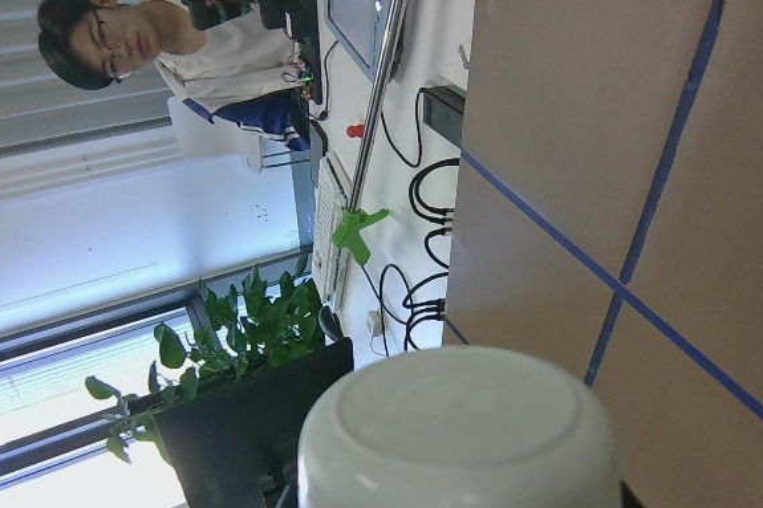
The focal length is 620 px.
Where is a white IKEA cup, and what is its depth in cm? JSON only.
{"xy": [461, 478], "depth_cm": 10.1}
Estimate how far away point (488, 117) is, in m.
0.58
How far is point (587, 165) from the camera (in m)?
0.48
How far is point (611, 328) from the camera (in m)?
0.51
